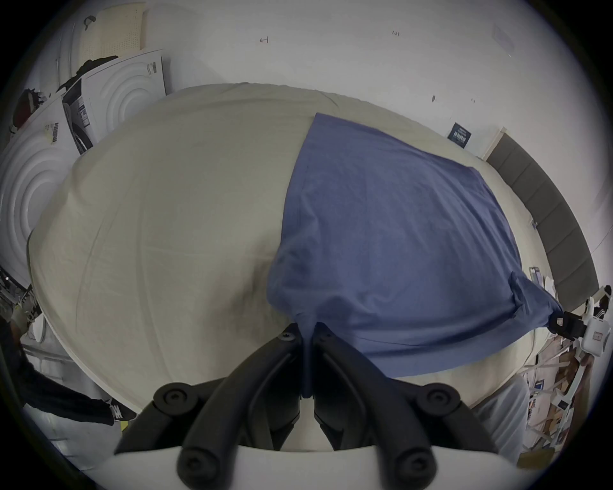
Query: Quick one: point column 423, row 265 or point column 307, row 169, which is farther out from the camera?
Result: Point column 307, row 169.
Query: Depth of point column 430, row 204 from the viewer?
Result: About 25.7 cm.
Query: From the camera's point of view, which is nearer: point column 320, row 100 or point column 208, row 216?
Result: Point column 208, row 216.
